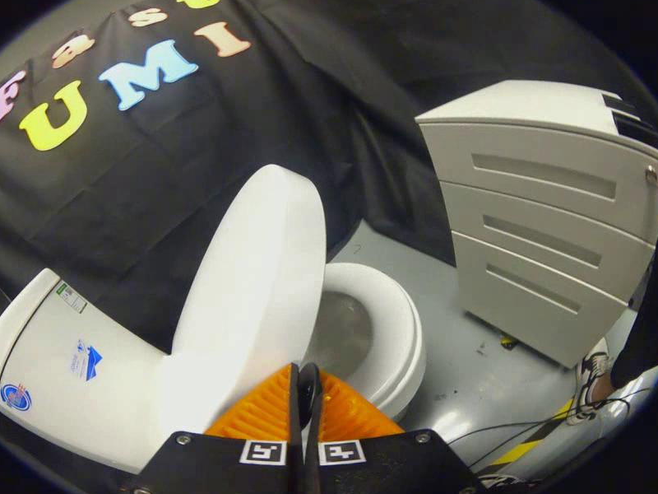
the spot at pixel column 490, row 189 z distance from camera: 354 mm
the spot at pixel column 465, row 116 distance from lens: 287 mm
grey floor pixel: column 474, row 363
